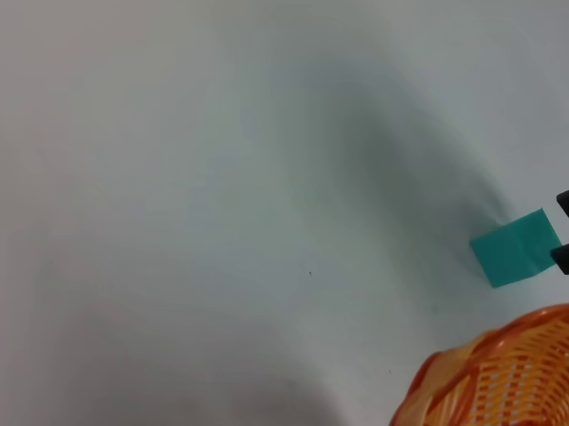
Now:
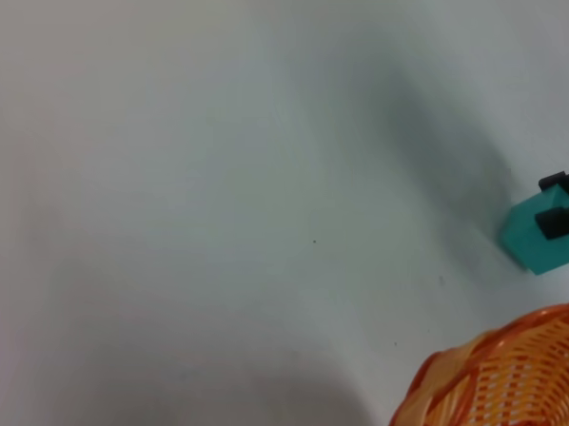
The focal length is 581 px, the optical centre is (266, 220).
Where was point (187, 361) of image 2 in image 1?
[190, 393]
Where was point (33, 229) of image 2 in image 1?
[46, 271]
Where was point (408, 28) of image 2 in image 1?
[399, 69]
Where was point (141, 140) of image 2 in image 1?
[145, 185]
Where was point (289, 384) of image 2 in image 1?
[287, 413]
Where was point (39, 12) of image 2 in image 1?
[51, 70]
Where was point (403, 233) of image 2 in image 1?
[396, 266]
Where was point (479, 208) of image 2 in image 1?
[469, 240]
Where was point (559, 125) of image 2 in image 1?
[548, 157]
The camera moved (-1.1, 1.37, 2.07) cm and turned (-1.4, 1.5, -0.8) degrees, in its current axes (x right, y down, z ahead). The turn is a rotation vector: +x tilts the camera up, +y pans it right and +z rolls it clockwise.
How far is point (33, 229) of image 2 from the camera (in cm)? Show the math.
Match in image 1: (46, 271)
Lens distortion: small
Without the rotation = (46, 271) rotated by (1.4, -1.5, 0.8) degrees = (28, 254)
Parallax in y = 254 - 229 = 25 px
Pixels from centre = 254 - 220 = 34 px
Depth = (focal length * move down - pixels from centre * move ahead) / parallax = (581 * 1.37 - 34 * 2.07) / 25 = (795.97 - 70.38) / 25 = 725.59 / 25 = 29.0 cm
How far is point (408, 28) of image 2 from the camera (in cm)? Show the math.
Match in image 1: (399, 69)
Lens distortion: small
Without the rotation = (399, 69) rotated by (1.4, -1.5, 0.8) degrees = (386, 56)
Parallax in y = 56 - 28 = 28 px
Pixels from centre = 56 - 220 = -164 px
Depth = (focal length * move down - pixels from centre * move ahead) / parallax = (581 * 1.37 - (-164) * 2.07) / 28 = (795.97 - (-339.48)) / 28 = 1135.45 / 28 = 40.6 cm
